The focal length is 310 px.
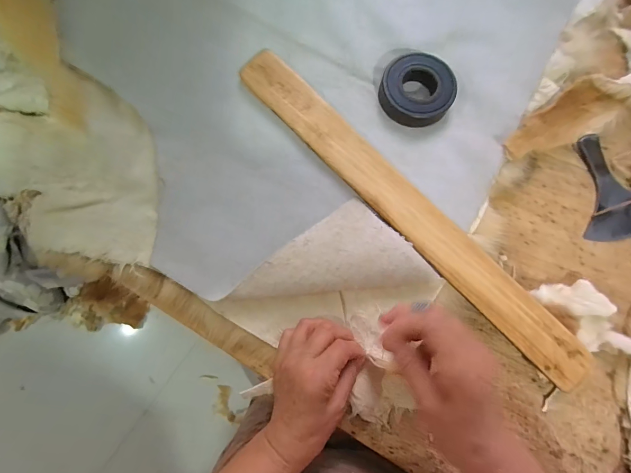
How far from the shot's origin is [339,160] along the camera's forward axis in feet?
1.175

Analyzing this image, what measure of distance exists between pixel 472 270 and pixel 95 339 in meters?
1.341

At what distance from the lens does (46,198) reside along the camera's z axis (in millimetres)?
341

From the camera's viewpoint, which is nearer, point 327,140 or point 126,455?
point 327,140

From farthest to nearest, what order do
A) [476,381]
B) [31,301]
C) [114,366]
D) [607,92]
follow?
[114,366] > [31,301] > [607,92] > [476,381]

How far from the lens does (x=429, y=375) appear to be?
22.9cm

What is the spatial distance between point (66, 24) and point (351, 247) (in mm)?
429

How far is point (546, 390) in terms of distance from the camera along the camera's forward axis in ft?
1.095

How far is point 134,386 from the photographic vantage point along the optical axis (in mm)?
1147

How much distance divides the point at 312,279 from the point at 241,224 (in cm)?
10.4

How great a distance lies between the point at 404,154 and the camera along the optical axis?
375mm

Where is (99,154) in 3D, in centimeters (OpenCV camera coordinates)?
(-24.9, -9.4, 36.2)

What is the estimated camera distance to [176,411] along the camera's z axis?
3.660 feet

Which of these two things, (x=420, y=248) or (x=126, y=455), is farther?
(x=126, y=455)

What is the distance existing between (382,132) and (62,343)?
1.458 m

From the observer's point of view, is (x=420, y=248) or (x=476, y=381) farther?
(x=420, y=248)

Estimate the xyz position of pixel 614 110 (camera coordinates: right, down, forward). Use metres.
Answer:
(0.363, -0.153, 0.381)

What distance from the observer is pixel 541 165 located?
38.2 centimetres

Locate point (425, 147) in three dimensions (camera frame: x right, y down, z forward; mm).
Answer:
(132, -107, 376)

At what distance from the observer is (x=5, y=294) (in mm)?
1050

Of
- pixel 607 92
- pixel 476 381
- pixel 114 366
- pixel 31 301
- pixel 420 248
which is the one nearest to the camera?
pixel 476 381

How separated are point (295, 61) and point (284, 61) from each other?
18 mm

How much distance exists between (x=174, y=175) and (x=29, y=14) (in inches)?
9.75
